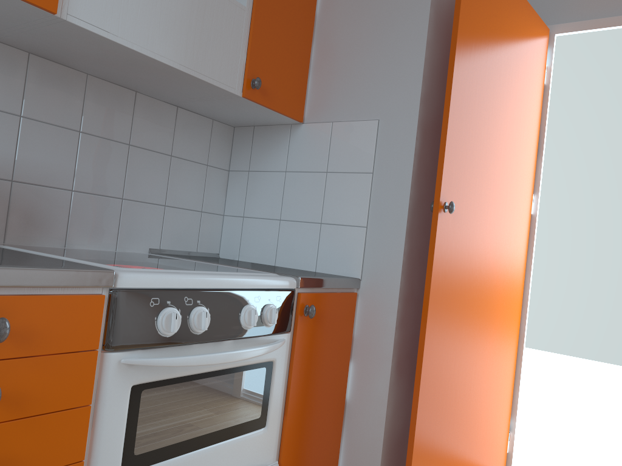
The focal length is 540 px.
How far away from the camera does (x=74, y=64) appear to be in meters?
1.61

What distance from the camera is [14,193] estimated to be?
1.53 metres

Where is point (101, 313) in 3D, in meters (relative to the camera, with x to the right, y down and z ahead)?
(-0.37, 0.16, 1.02)

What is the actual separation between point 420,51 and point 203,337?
1.19 m

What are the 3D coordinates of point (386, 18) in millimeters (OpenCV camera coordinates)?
(317, -727, 1874)

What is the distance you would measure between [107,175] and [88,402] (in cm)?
94

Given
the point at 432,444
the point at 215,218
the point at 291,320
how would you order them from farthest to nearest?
the point at 215,218, the point at 432,444, the point at 291,320

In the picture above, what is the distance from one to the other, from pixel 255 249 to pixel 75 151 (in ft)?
2.49

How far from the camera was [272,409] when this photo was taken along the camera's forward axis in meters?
1.48

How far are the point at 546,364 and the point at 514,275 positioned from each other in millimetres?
11487

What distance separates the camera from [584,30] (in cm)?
232

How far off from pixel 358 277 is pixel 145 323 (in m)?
0.90

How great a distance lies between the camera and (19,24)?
52.1 inches

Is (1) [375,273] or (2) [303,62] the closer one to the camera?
(1) [375,273]

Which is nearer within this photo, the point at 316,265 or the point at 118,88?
the point at 118,88

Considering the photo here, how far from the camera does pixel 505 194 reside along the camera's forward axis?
210 centimetres

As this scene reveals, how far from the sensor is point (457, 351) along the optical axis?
1.85 meters

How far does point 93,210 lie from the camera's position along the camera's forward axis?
174 cm

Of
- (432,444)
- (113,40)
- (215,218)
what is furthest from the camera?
(215,218)

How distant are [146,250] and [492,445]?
5.17ft

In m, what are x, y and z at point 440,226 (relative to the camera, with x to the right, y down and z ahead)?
(0.46, 0.00, 1.70)

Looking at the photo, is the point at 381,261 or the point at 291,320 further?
the point at 381,261

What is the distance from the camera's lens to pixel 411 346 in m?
1.86
